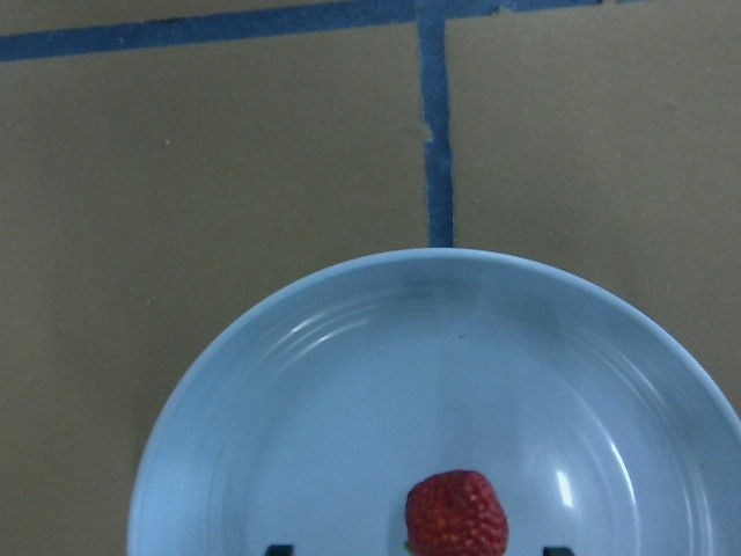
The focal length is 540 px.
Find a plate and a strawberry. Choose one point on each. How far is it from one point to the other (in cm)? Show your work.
Plate: pixel (290, 382), depth ≈ 18.4 cm
Strawberry: pixel (455, 513), depth ≈ 17.4 cm
Gap in the image plane ≈ 6.9 cm
Depth gap = 18.4 - 17.4 = 1.0 cm
Straight-line distance = sqrt(gap in the image plane^2 + depth gap^2) = sqrt(6.9^2 + 1.0^2) = 7.0 cm
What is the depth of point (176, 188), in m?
0.20
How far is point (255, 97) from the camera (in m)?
0.19
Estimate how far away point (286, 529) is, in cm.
18.9
